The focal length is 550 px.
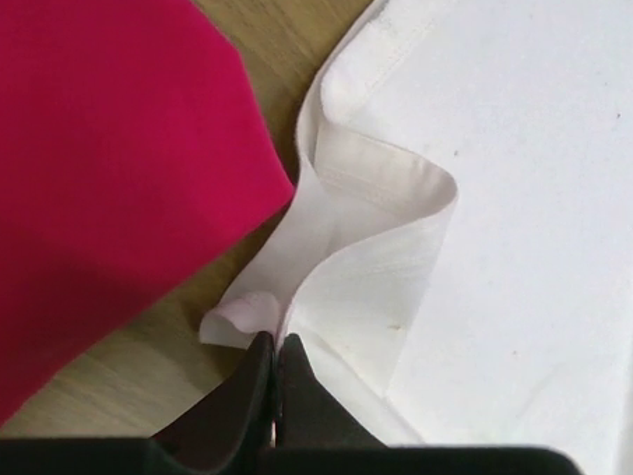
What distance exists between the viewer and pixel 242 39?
6.81 inches

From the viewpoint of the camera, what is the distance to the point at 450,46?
0.21m

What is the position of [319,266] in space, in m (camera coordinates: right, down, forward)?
(0.001, 0.010, 0.180)

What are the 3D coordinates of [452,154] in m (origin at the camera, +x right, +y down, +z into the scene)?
(0.054, -0.033, 0.222)

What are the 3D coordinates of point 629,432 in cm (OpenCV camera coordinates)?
(18.6, 11.6, 31.9)

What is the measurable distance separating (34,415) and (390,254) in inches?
4.92

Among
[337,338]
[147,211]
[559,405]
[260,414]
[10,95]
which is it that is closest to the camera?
[260,414]

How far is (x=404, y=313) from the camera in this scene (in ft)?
0.70

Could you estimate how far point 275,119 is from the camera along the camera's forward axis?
7.16 inches

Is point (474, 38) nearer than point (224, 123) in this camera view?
No

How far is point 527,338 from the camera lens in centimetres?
25.9

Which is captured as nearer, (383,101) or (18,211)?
(18,211)

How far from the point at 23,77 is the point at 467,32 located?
0.16 m

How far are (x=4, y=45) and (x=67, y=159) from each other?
0.03 meters

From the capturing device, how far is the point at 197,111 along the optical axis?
15.7 cm

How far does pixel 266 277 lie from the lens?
0.585ft

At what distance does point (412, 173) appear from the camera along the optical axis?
0.20m

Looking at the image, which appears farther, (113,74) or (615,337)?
(615,337)

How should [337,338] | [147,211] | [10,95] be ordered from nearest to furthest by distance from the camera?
1. [10,95]
2. [147,211]
3. [337,338]

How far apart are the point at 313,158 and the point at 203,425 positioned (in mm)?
118

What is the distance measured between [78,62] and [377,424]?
0.522 ft

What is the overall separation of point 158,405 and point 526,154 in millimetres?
183

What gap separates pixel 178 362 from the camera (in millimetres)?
173
